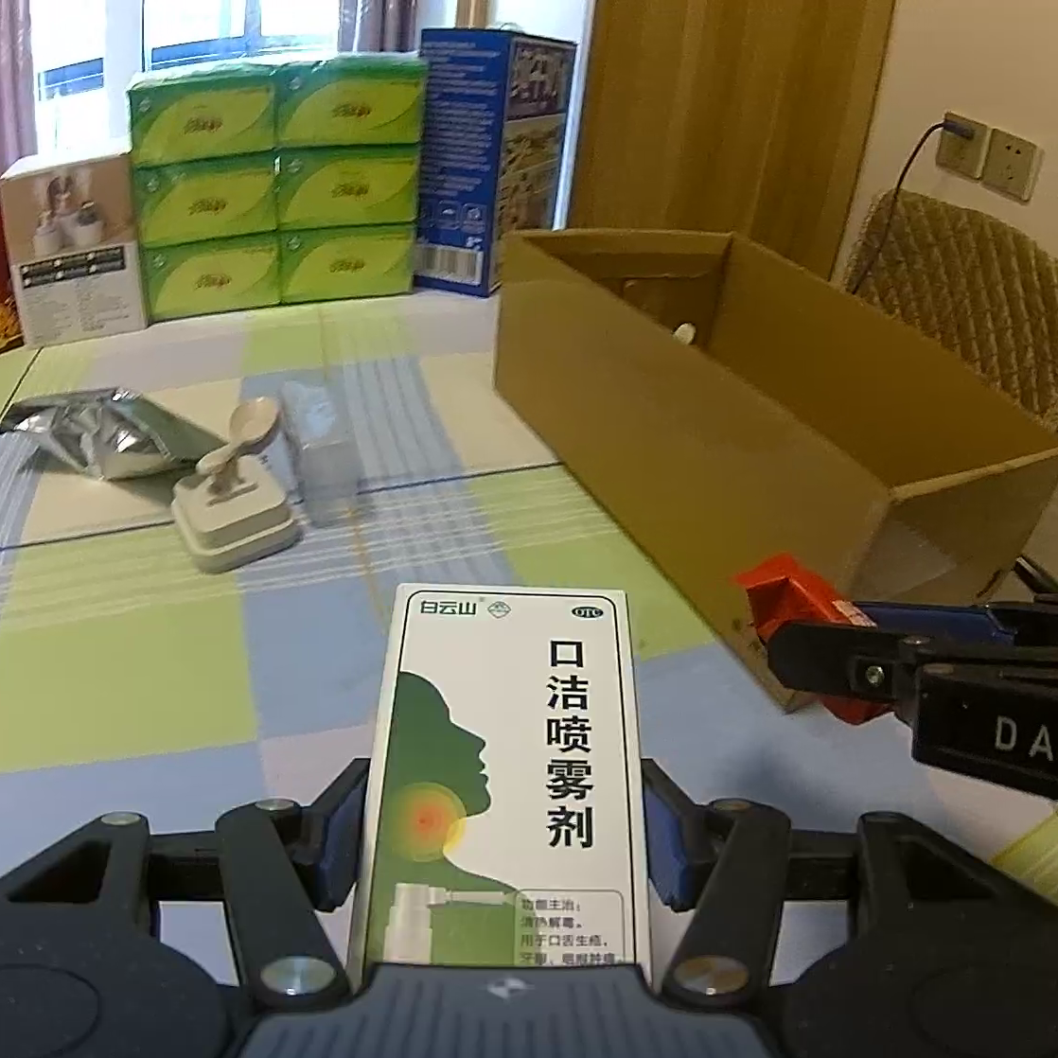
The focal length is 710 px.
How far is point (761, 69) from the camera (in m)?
0.707
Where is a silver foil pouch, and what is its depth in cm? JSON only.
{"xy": [109, 436], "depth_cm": 38.6}
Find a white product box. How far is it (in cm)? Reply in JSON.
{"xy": [76, 247], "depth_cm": 50.2}
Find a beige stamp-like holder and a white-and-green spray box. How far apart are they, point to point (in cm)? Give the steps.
Beige stamp-like holder: at (235, 516), depth ≈ 36.1 cm
White-and-green spray box: at (506, 775), depth ≈ 13.5 cm
Gap in the image plane ≈ 16.7 cm
Depth gap = 36.1 - 13.5 = 22.6 cm
Total distance = √(gap in the image plane² + depth gap²) = √(16.7² + 22.6²) = 28.1 cm
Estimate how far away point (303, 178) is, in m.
0.541
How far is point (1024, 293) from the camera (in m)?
0.637
